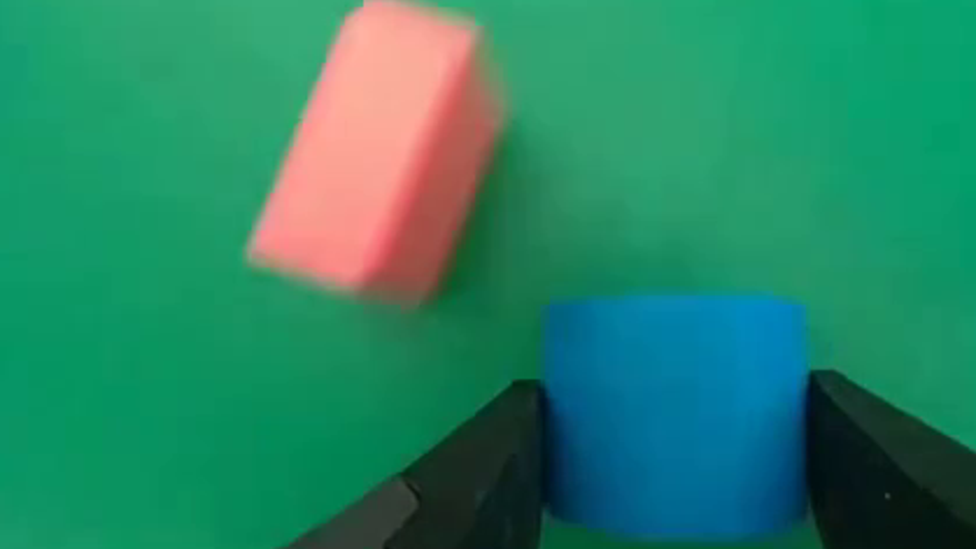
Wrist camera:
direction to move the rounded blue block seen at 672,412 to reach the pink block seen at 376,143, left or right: left
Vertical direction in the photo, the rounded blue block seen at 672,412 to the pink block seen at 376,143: up.
